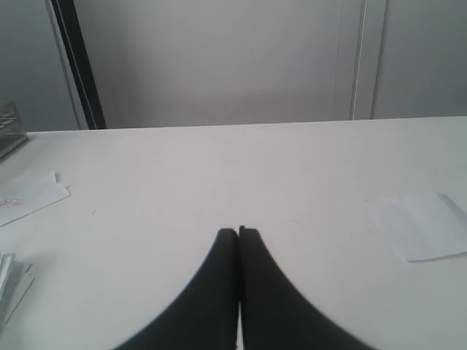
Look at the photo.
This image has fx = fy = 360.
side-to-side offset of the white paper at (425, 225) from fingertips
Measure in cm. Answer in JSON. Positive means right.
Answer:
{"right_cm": 23.1}
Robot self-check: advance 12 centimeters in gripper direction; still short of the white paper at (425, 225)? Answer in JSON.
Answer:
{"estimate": true}
